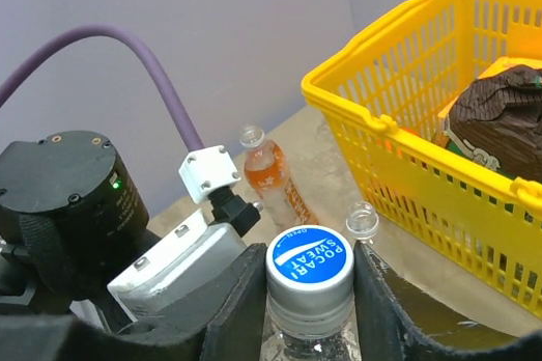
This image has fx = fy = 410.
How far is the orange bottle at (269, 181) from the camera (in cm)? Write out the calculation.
Actual span ≈ 5.1 cm
Edge pixels: (254, 189), (289, 171)
Span in the image = √((289 - 254)² + (189 - 171)²) = 39 px
Depth = focal length · actual span / span in the image = 410 · 5.1 / 39 = 53.6 cm
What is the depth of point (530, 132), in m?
0.34
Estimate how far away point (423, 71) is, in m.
0.60
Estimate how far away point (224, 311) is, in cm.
8.4
